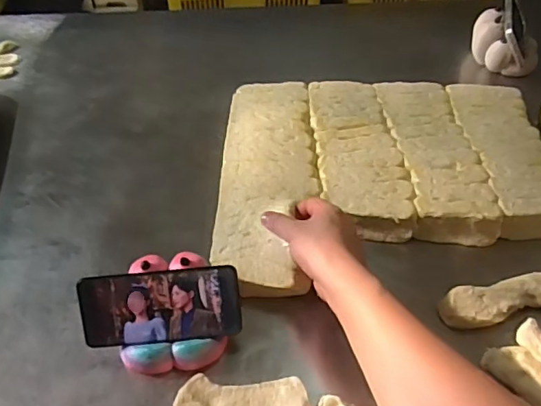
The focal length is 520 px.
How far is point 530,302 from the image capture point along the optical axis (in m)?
0.58

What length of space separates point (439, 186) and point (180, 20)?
2.145 feet

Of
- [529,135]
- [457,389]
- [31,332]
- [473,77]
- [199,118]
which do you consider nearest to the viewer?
[457,389]

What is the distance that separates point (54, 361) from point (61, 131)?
0.41 m

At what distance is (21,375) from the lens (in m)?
0.54

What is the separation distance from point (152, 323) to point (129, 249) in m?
0.15

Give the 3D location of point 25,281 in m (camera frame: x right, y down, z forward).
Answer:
(-0.298, 0.096, 0.630)

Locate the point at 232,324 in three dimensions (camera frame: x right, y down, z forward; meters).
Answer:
(-0.040, 0.125, 0.533)

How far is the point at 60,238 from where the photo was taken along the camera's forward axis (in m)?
0.68

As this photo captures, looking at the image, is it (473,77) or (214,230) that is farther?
(473,77)

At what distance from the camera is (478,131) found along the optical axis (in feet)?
2.42

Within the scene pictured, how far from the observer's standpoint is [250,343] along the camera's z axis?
57.4 cm

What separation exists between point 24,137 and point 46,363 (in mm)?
406

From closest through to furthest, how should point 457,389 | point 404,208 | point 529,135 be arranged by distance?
point 457,389 → point 404,208 → point 529,135

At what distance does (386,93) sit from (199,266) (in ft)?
1.40

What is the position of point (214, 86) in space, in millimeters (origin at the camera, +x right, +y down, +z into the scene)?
(-100, -207, 917)

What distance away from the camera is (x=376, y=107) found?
0.78 meters

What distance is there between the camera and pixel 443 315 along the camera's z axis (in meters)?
0.58

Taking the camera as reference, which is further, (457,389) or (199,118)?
(199,118)

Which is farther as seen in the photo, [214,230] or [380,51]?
[380,51]

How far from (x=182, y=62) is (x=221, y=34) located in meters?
0.12

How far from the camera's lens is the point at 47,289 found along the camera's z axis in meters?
0.62

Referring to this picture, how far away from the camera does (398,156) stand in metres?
0.71
